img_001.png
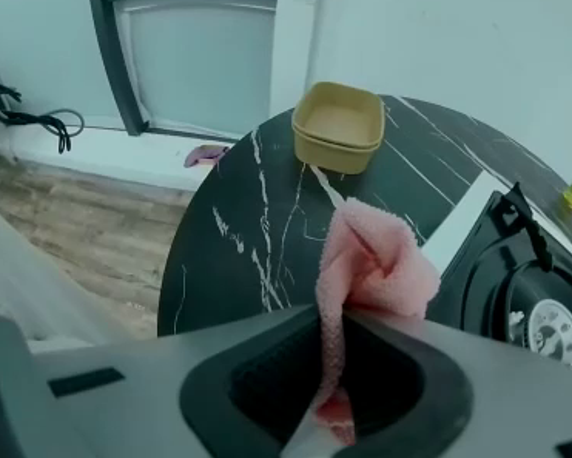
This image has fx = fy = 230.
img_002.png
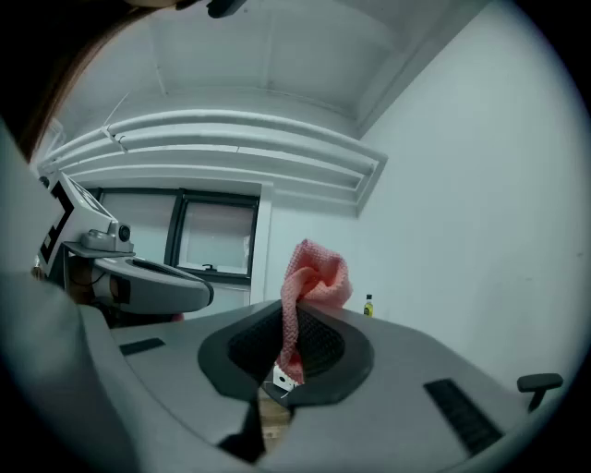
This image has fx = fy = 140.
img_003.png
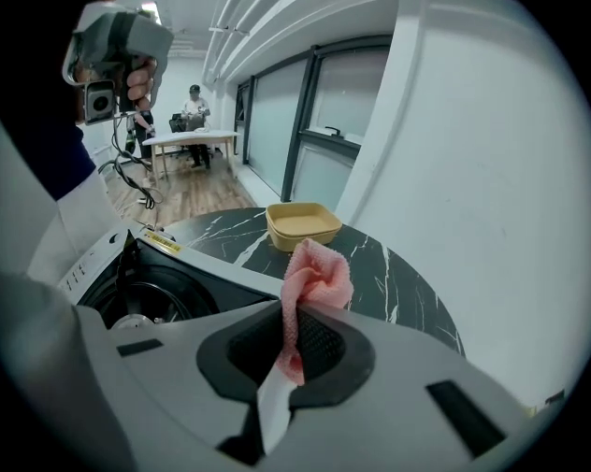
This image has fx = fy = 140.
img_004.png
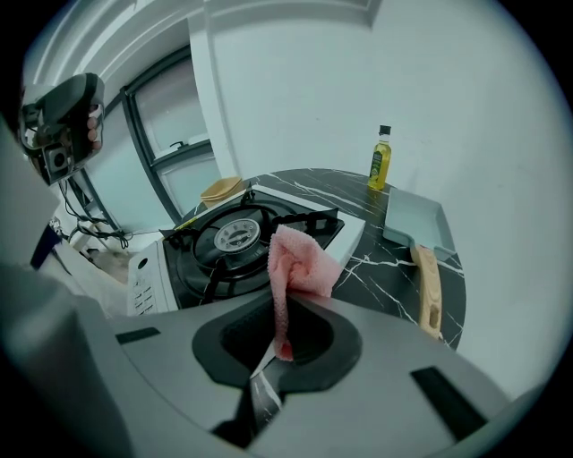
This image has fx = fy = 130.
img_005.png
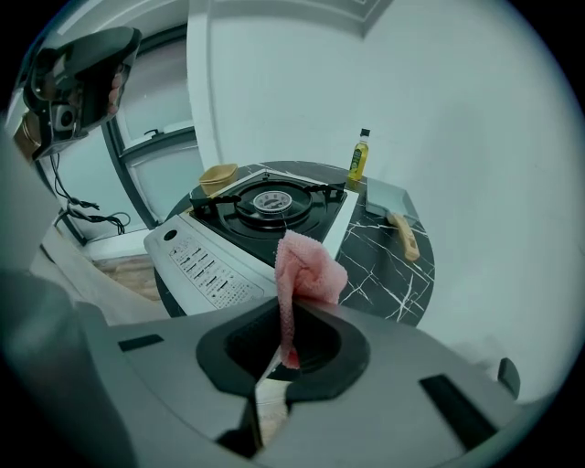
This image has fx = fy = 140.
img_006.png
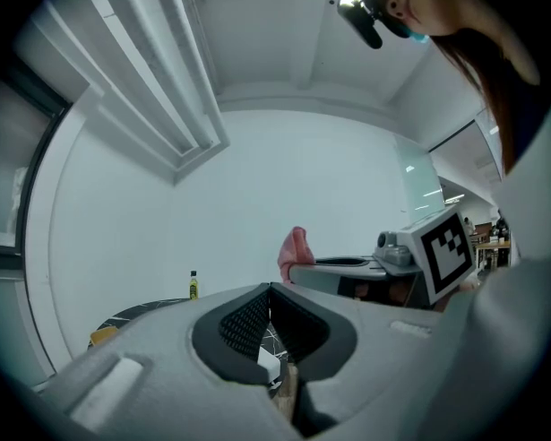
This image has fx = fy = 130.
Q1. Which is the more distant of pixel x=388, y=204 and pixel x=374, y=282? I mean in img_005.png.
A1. Pixel x=388, y=204.

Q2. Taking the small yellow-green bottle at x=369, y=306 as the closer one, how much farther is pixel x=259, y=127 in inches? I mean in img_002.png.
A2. 20.6in.

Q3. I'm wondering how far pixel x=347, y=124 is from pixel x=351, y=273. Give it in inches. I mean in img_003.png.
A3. 44.5in.

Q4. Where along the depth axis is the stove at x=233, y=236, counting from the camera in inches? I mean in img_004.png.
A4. 7.7in.

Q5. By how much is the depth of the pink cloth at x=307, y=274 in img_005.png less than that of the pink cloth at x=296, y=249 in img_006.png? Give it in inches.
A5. 2.3in.

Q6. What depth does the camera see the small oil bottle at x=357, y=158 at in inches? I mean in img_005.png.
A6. 19.3in.

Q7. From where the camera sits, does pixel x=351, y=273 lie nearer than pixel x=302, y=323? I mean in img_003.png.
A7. No.

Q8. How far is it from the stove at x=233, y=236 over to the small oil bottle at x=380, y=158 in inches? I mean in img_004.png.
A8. 18.4in.

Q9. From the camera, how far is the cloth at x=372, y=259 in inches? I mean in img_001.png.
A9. 4.0in.

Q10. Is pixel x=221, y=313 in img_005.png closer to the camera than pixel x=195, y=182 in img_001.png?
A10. Yes.

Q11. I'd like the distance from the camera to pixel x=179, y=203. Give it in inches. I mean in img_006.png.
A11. 43.2in.

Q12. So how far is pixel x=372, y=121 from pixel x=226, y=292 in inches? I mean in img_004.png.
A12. 42.9in.

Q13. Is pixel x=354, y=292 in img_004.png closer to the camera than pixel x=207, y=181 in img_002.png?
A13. Yes.

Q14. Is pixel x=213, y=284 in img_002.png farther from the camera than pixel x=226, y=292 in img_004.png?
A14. Yes.

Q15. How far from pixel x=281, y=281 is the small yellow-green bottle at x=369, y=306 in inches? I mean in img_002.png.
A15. 28.4in.

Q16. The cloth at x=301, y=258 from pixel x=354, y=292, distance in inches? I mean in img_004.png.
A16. 5.7in.

